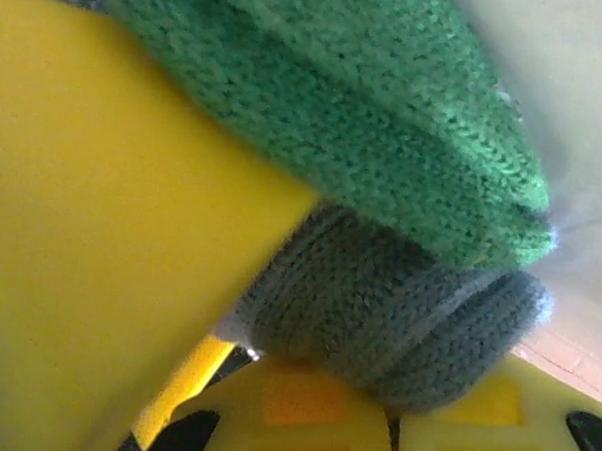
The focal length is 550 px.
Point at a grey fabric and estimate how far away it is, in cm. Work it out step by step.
Location: (372, 311)
Edge pixels: (358, 388), (410, 242)
Apparent span = sqrt((410 - 358)^2 + (388 - 242)^2) = 155 px
Actual span ≈ 1.9 cm
Depth = focal length * actual span / apparent span = 550 * 1.9 / 155 = 6.7 cm
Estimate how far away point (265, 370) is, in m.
0.072
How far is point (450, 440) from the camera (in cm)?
5.8
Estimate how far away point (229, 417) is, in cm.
6.2
